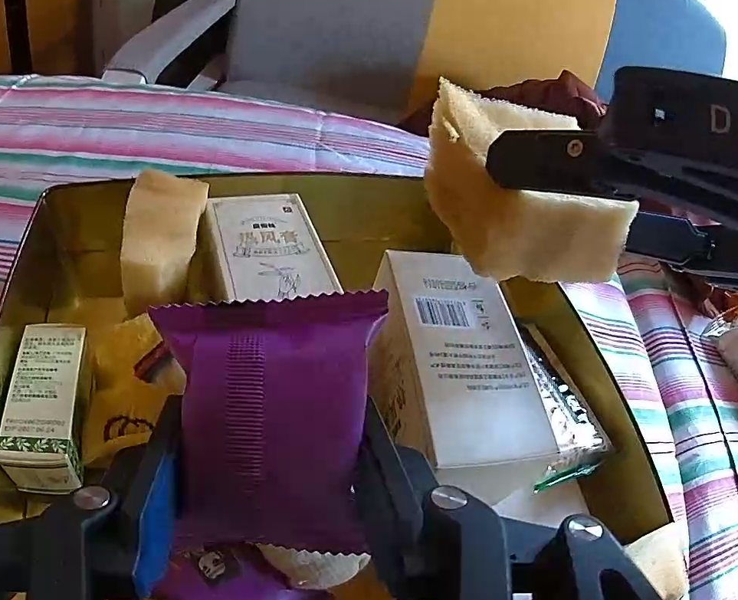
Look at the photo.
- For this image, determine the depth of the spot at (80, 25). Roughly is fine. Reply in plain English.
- The spot at (80, 25) lies at roughly 94 cm from the camera.
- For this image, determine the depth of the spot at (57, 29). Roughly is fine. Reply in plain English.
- The spot at (57, 29) lies at roughly 86 cm from the camera.
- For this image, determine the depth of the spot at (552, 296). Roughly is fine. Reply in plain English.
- The spot at (552, 296) lies at roughly 26 cm from the camera.
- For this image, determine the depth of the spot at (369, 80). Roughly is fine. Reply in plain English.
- The spot at (369, 80) lies at roughly 83 cm from the camera.
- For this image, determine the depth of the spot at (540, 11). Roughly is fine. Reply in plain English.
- The spot at (540, 11) lies at roughly 77 cm from the camera.
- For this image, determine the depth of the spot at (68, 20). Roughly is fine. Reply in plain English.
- The spot at (68, 20) lies at roughly 88 cm from the camera.
